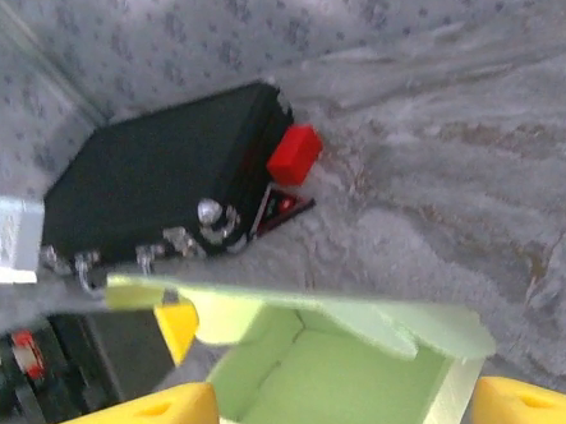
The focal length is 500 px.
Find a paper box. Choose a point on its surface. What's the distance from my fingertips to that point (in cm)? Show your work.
Where the fingertips would meet: at (345, 405), depth ≈ 9.3 cm
Paper box: at (345, 388), depth ≈ 33.2 cm
Forward = object depth − fingertip depth = 33.2 − 9.3 = 23.9 cm
Right of the fingertips ≈ 0.2 cm
Down from the fingertips ≈ 8.0 cm
Straight-line distance = √(forward² + right² + down²) = √(23.9² + 0.2² + 8.0²) = 25.2 cm
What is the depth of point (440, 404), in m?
0.252
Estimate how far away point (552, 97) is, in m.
0.442
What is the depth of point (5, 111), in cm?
76.2
